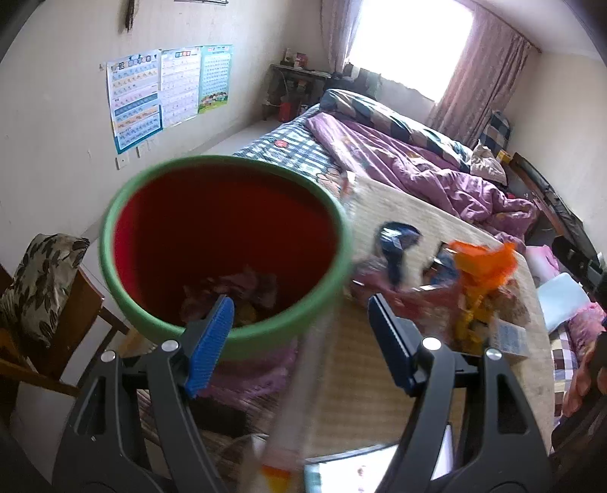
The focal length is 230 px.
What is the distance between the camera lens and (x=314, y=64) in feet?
7.46

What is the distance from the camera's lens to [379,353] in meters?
0.20

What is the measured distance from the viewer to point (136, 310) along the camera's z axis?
123 millimetres

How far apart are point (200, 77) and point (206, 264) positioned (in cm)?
169.3

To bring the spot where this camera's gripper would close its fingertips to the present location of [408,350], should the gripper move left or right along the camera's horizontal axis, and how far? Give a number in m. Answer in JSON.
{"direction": "right", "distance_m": 0.039}

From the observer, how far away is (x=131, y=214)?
0.650 ft

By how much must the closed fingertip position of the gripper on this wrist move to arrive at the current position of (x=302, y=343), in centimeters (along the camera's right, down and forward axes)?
(0.0, 6.0, 6.7)

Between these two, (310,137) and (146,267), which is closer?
(146,267)

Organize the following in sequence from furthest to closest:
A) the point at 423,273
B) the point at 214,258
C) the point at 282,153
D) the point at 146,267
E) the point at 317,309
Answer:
the point at 282,153 → the point at 214,258 → the point at 423,273 → the point at 146,267 → the point at 317,309

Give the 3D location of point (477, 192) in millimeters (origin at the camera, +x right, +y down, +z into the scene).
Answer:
(992, -262, 1035)

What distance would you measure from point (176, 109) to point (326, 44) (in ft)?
6.31

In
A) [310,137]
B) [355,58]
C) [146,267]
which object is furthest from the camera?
[355,58]

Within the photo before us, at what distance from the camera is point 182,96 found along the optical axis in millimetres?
1265

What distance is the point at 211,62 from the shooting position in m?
1.31

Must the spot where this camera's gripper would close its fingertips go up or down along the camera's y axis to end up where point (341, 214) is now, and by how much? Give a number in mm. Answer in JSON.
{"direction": "up", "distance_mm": 59}

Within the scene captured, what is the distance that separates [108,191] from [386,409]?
1.58 meters

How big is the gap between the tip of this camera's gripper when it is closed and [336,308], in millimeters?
108

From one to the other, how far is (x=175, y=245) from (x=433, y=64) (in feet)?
9.90

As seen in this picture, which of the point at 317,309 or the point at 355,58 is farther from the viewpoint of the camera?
the point at 355,58

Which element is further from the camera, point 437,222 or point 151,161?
point 151,161

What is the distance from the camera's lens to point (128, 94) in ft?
2.74

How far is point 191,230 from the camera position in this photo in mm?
297

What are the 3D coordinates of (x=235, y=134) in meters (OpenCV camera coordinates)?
(-0.695, -1.074, 2.164)

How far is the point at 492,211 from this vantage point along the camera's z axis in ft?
3.23

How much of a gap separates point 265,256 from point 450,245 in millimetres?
252

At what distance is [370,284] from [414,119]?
289.3 centimetres

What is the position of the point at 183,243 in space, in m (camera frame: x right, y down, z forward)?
(-0.167, 0.006, 0.297)
